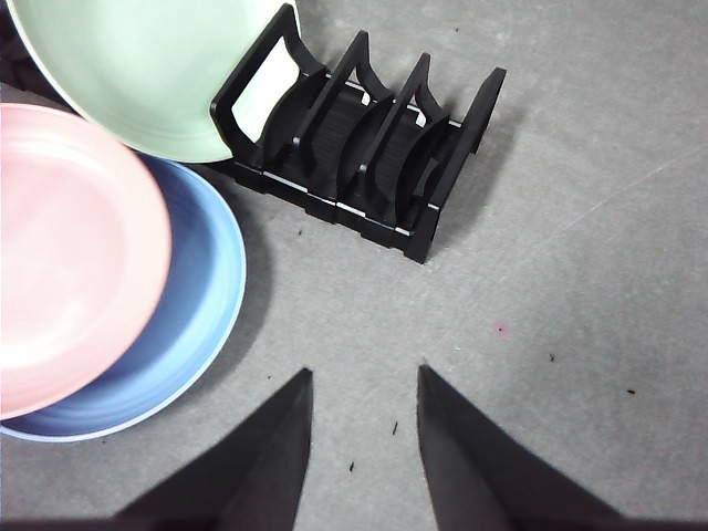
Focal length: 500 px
Q: Could you work out the distance between the blue plate at pixel (200,288) and the pink plate at pixel (66,254) in centimeters? Digits only.
A: 9.9
Q: Could you work out the distance between point (79,237) and the pale green plate at pixel (134,66) in centimeters? Digits only.
A: 12.5
Q: Could you work out the distance between point (469,488) and point (199,186) in centimeters? Digits only.
A: 31.8
Q: Could you work out the distance between point (92,297) and point (371,399) in centimeters? Digits only.
A: 20.2
